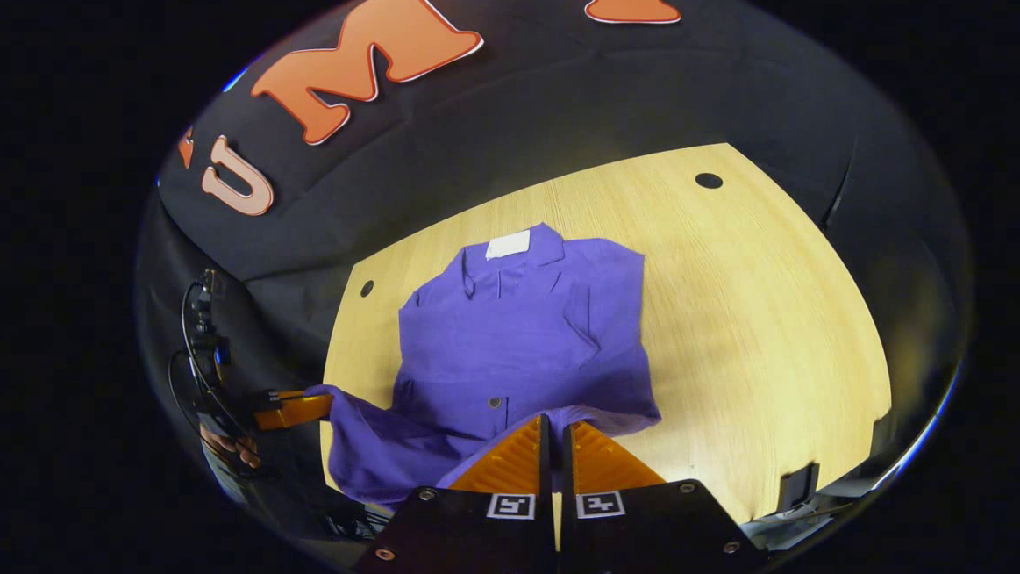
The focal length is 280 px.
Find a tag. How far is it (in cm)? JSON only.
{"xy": [510, 244], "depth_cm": 50.8}
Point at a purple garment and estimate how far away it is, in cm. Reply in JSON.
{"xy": [522, 349], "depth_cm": 38.0}
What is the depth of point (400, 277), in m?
0.61
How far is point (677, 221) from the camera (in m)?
0.43
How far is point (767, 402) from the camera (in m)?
0.24
